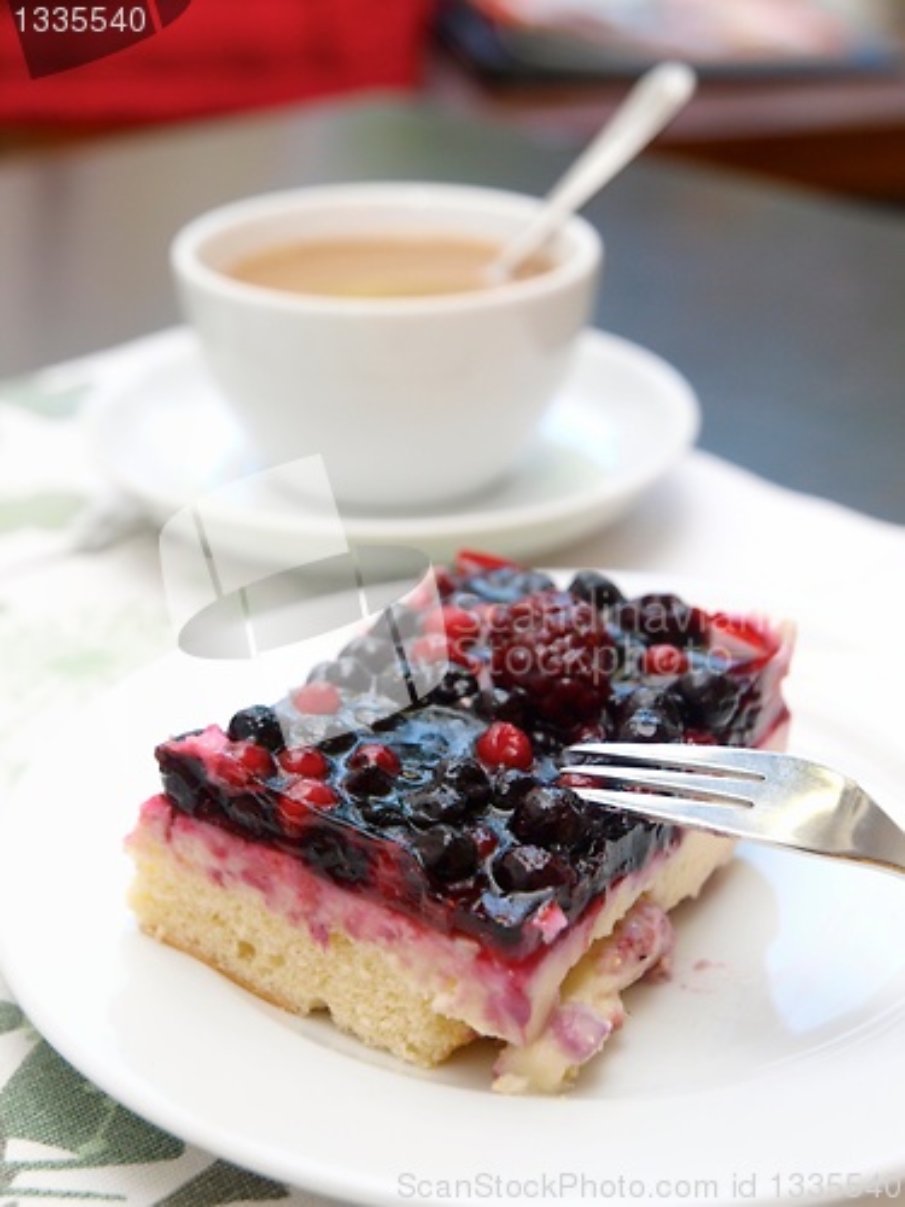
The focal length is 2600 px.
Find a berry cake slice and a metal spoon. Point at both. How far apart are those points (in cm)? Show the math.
Berry cake slice: pixel (457, 817), depth ≈ 41.4 cm
Metal spoon: pixel (602, 158), depth ≈ 60.7 cm
Gap across the image ≈ 14.2 cm
Depth gap = 60.7 - 41.4 = 19.3 cm
Distance = √(gap across the image² + depth gap²) = √(14.2² + 19.3²) = 24.0 cm
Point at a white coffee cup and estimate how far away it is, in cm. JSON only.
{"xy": [389, 353], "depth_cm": 55.0}
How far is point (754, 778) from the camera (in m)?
0.42
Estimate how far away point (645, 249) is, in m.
0.74
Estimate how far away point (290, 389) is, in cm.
55.8
